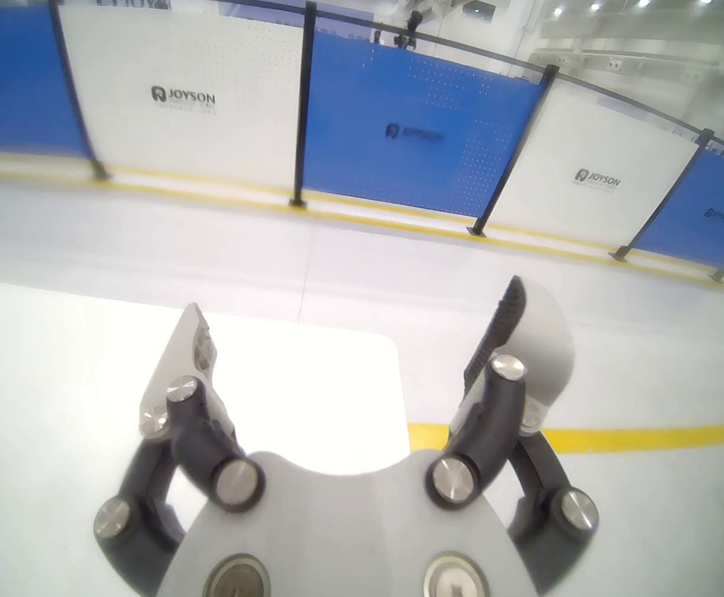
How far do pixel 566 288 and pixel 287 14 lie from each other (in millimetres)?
2354

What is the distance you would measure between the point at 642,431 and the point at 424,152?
1890mm

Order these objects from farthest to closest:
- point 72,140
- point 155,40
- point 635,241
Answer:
point 635,241, point 72,140, point 155,40

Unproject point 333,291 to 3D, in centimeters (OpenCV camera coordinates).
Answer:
(-14.9, -4.2, 147.7)

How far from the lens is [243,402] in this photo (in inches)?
14.77

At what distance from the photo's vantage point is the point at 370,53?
1524 millimetres

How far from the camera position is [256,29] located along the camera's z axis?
142.0 cm

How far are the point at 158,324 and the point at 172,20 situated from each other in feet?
6.358

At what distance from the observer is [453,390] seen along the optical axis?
1176mm

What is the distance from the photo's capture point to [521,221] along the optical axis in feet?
7.442

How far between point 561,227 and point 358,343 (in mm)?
2556

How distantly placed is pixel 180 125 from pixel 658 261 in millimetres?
4041

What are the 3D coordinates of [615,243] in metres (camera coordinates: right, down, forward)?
(2.224, -0.480, 2.421)

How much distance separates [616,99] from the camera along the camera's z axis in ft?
5.501

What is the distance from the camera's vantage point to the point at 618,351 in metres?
1.521

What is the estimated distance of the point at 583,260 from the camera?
221.2 centimetres

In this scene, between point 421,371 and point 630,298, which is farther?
point 630,298

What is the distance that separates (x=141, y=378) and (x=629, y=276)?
302.3 centimetres

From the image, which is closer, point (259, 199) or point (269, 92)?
point (269, 92)

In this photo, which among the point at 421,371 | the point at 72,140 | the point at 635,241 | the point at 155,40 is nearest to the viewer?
the point at 421,371

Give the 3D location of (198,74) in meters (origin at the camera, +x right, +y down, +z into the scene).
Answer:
(-0.965, -1.322, 1.544)

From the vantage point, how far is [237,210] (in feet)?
6.008

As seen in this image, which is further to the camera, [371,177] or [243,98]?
[371,177]
